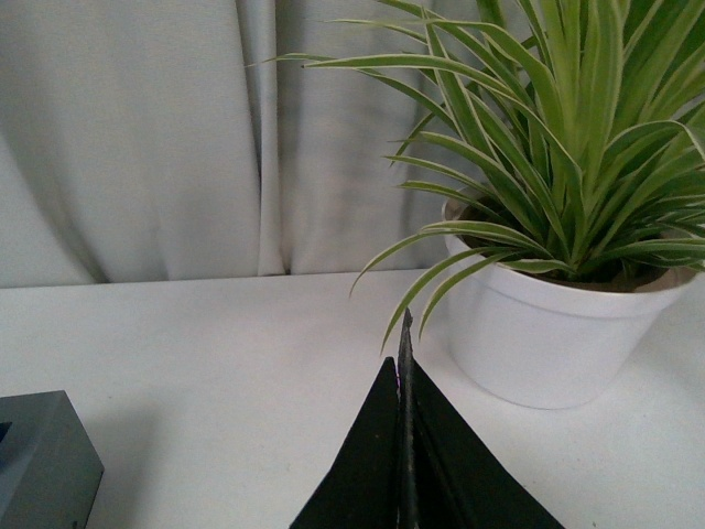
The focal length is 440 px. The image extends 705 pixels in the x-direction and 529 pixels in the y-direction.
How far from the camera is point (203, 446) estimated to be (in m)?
0.32

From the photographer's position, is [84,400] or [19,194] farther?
[19,194]

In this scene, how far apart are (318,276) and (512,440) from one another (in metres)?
0.28

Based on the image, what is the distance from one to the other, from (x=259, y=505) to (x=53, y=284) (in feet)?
1.22

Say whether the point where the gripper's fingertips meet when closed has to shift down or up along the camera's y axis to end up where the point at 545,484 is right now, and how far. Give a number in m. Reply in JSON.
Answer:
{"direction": "down", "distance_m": 0.124}

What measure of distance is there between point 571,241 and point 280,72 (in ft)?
0.89

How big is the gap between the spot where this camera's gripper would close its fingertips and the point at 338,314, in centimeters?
35.5

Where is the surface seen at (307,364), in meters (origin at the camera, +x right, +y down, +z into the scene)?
(-0.040, 0.084, 0.393)

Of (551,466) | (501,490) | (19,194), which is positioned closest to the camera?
(501,490)

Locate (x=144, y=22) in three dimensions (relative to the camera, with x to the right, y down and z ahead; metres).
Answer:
(-0.161, -0.191, 0.336)

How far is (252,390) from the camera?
36.6 cm

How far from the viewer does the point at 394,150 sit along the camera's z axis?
428 mm

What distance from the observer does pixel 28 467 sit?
0.22 meters

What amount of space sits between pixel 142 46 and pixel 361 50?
17.6cm

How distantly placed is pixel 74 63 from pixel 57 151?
85mm

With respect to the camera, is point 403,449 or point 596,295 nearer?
point 403,449

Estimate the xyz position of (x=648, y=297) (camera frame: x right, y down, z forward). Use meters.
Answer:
(0.176, 0.016, 0.260)

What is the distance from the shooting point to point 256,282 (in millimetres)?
503

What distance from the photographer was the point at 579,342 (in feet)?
0.96

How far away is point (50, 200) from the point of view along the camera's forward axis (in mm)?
423

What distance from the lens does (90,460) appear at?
28.2cm

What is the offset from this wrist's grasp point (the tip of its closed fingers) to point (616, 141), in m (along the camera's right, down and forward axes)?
(0.132, -0.091, 0.130)

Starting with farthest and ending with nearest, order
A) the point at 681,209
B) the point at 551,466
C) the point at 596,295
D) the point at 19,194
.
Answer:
the point at 19,194
the point at 551,466
the point at 681,209
the point at 596,295

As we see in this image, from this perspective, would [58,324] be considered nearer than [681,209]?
No

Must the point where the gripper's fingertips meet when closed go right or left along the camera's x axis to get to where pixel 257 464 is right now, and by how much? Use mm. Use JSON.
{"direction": "left", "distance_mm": 75}

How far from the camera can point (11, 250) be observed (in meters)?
0.45

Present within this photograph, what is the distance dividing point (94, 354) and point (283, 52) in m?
0.32
